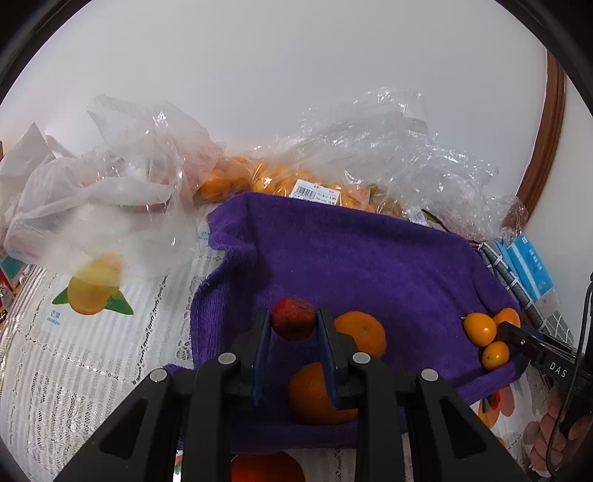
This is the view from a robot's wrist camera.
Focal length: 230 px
Operator: If the arm must grab whichever item is horizontally nearer the left edge of the image, which does it take, the red fruit at (293,315) or the small orange at (478,325)?
A. the red fruit
B. the small orange
Robot: A
Operator: From the camera's view, which side of the red fruit at (293,315) should you push, left or right, to slide it toward the small orange at (478,325)?
A. left
B. right
Robot: A
Operator: If the goal is to get the purple towel at (418,278) farther from the photo's vertical midline, should I tap its left or right side?
A. right
B. left
Robot: B
Operator: At a constant speed, which of the small orange at (478,325) or the red fruit at (293,315) would the camera reach sooner if heading straight for it?
A. the red fruit
B. the small orange
Robot: A
